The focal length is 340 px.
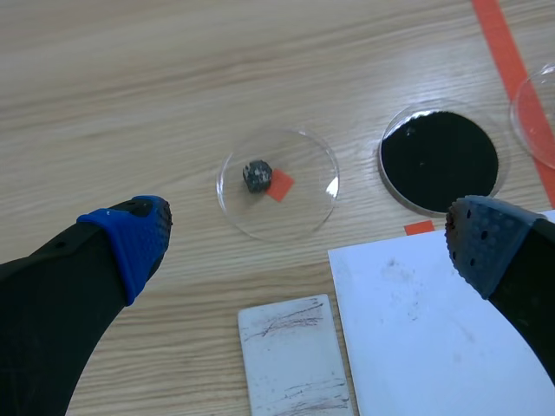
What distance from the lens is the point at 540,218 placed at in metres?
0.08

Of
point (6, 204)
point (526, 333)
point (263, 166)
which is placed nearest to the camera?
point (526, 333)

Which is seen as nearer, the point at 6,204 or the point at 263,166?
the point at 263,166

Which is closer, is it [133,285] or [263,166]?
[133,285]

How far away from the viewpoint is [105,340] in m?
0.24

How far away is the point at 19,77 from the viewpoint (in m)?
0.32

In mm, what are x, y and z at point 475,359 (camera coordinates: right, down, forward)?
(125, 93, 215)

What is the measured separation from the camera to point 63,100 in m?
0.31

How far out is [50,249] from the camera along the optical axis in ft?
0.24

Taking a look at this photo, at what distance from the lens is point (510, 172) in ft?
0.80

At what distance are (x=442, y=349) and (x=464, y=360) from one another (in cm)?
1.4

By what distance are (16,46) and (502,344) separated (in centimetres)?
48.5

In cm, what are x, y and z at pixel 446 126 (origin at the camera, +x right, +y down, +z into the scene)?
(12.5, -6.6, 25.7)

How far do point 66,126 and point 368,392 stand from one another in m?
0.32

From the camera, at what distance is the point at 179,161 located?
0.911 ft

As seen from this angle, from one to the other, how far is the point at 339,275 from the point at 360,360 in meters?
0.06

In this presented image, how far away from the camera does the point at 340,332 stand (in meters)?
0.23

